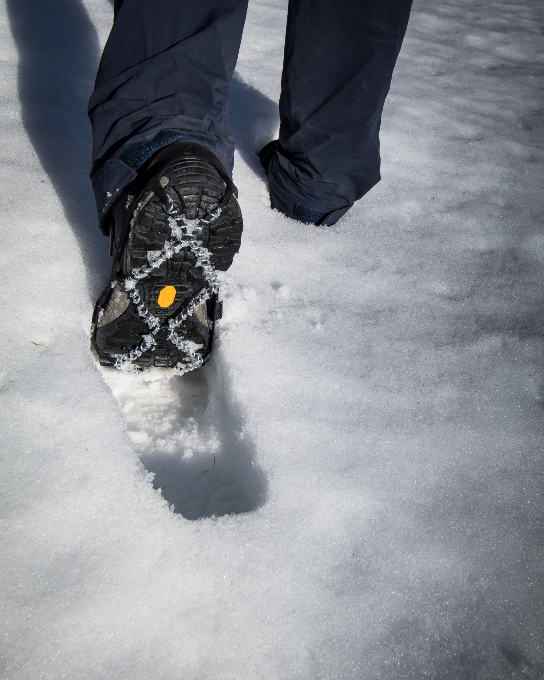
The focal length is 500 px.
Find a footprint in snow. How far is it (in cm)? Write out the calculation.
Pixel: (190, 441)
Opposite edges: (109, 368), (245, 511)
Size in the image = sqrt((245 - 109)^2 + (511 - 368)^2) = 197 px
Actual size ≈ 20.0 cm
Depth = focal length * actual size / size in the image = 500 * 20.0 / 197 = 50.8 cm
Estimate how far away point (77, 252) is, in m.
0.590
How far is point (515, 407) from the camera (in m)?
0.574
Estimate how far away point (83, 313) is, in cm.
54.4
